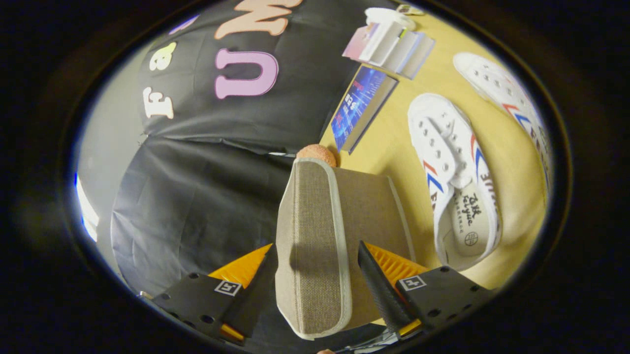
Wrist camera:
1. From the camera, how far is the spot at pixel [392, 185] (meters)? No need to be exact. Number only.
0.26
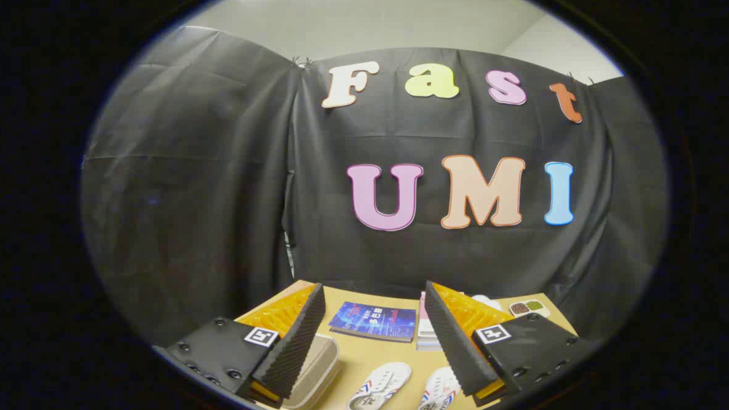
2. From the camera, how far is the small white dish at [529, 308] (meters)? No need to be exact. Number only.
0.46
